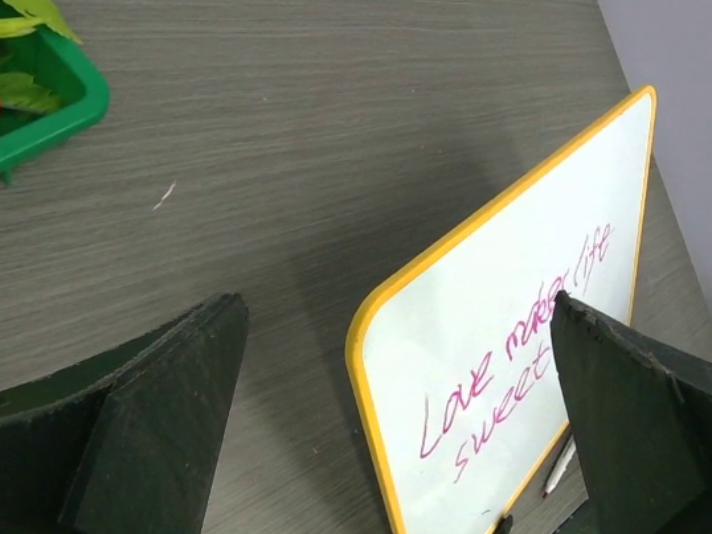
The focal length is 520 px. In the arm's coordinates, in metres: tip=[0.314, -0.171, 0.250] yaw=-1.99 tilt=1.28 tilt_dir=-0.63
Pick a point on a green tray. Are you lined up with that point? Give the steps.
Green tray: pixel (45, 56)
Spot straight below the gripper: (196, 374)
Offset right in the image ≈ -0.112 m
Offset up in the image ≈ 0.158 m
Image right, in the arm's axes = (cos(yaw), sin(yaw)) = (cos(-1.99), sin(-1.99)) = (-0.407, -0.913)
Image up, in the arm's axes = (-sin(yaw), cos(yaw)) = (0.913, -0.407)
Move = offset right × image right + offset up × image up = -0.112 × (-0.407, -0.913) + 0.158 × (0.913, -0.407) = (0.190, 0.038) m
New position = tip + move = (0.314, -0.171) + (0.190, 0.038) = (0.504, -0.133) m
Length of the move = √(0.190² + 0.038²) = 0.194 m
Lined up (within 0.02 m)? 0.194 ≥ 0.02, so no
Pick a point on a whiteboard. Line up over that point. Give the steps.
Whiteboard: pixel (454, 380)
Spot straight below the gripper: (196, 374)
Offset right in the image ≈ 0.116 m
Offset up in the image ≈ -0.007 m
Image right, in the arm's axes = (cos(yaw), sin(yaw)) = (cos(-1.99), sin(-1.99)) = (-0.407, -0.913)
Image up, in the arm's axes = (-sin(yaw), cos(yaw)) = (0.913, -0.407)
Move = offset right × image right + offset up × image up = 0.116 × (-0.407, -0.913) + (-0.007) × (0.913, -0.407) = (-0.054, -0.103) m
New position = tip + move = (0.314, -0.171) + (-0.054, -0.103) = (0.260, -0.274) m
Length of the move = √((-0.054)² + (-0.103)²) = 0.116 m
Already lined up (within 0.02 m)? 0.116 ≥ 0.02, so no
